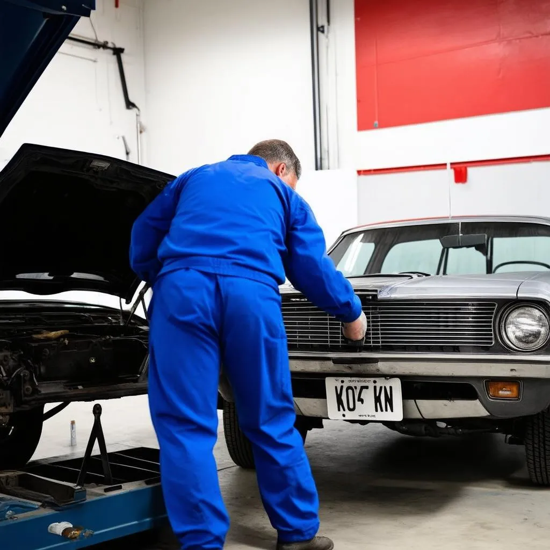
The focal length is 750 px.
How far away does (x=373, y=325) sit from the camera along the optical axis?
141 inches

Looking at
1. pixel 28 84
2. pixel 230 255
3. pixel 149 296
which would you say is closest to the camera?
pixel 28 84

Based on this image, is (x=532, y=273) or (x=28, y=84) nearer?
(x=28, y=84)

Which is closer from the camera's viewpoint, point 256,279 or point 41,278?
point 256,279

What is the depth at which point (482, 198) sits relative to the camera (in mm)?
9047

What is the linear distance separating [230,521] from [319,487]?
0.67m

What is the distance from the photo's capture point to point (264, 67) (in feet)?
35.9

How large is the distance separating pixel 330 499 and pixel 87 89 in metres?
9.49

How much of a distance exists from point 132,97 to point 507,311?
10.1m

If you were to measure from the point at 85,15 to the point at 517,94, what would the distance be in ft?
24.9

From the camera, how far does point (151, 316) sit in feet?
9.23

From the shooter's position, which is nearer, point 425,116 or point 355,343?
point 355,343

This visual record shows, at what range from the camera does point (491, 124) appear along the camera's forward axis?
901cm

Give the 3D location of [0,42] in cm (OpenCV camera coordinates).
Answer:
(-75, -64, 204)

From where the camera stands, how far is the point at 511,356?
10.8 ft

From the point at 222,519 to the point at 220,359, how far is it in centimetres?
57

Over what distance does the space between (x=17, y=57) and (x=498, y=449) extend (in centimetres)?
387

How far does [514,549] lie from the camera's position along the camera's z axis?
2.91 m

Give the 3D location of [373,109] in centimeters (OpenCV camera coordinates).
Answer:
(130, -219, 989)

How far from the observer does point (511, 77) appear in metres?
8.84

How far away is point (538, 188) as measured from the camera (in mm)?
8656

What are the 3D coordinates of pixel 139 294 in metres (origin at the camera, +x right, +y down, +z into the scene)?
(-0.67, 0.10, 3.71)

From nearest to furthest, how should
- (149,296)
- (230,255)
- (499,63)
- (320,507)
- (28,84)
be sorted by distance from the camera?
(28,84), (230,255), (320,507), (499,63), (149,296)
